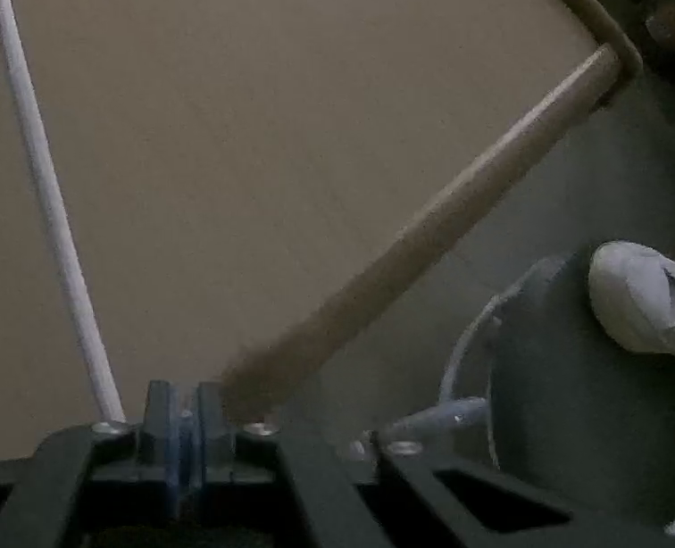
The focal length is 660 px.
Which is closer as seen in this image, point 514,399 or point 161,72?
point 161,72

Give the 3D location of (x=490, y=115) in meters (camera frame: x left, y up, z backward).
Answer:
(-0.066, 0.064, -0.266)

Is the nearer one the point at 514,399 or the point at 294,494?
the point at 294,494

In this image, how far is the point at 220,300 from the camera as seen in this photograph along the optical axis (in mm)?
199

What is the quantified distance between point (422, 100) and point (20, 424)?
0.186 metres

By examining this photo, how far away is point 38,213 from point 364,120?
0.395 feet

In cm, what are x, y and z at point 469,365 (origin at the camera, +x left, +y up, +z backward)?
(-13.1, -8.8, -63.7)

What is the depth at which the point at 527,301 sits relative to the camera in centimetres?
55.4

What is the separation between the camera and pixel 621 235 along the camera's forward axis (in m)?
0.966

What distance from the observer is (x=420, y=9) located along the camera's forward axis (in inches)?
10.67

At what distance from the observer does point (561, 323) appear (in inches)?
20.99

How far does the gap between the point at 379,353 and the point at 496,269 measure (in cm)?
21.2

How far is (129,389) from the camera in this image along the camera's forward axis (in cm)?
17.9

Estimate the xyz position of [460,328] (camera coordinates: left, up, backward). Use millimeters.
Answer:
(-152, -67, -806)

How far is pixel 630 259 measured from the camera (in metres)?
0.519

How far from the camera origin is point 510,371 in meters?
0.523

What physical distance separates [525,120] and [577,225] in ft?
2.341

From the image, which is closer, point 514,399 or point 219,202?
point 219,202

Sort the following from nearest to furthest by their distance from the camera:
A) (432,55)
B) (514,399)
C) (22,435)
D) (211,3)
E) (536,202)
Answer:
1. (22,435)
2. (211,3)
3. (432,55)
4. (514,399)
5. (536,202)

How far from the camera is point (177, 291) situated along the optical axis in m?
0.194

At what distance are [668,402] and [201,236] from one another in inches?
20.42

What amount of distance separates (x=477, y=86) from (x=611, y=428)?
371 millimetres

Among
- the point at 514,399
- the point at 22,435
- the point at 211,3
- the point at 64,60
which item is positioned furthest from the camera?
the point at 514,399
